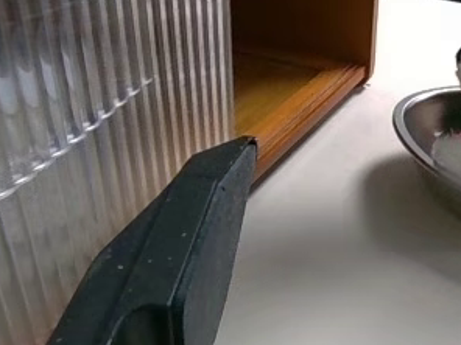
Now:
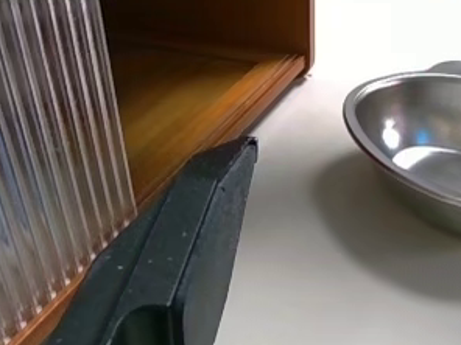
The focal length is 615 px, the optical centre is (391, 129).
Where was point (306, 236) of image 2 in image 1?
[358, 226]
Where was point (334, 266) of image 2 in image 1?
[382, 253]
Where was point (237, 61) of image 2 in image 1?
[304, 67]
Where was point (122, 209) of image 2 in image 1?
hidden
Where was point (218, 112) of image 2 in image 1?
[286, 112]
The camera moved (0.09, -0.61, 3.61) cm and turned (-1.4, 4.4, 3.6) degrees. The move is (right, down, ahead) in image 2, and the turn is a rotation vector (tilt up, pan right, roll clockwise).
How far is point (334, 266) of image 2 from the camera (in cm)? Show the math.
Same point in image 1: (382, 253)
Lens distortion: small
With the camera's turn undone = (382, 253) rotated by (1.4, -4.4, -3.6) degrees = (342, 240)
Shift in y = 240 - 266 = -26 px
Pixels from centre = 240 - 129 = 111 px
Depth = (focal length * move down - pixels from centre * move ahead) / shift = (615 * (-0.61) - 111 * 3.61) / (-26) = (-375.15 - 400.71) / (-26) = -775.86 / (-26) = 29.8 cm
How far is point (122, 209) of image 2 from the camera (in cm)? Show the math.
Same point in image 1: hidden, so can't triangulate
Depth ≈ 25.9 cm
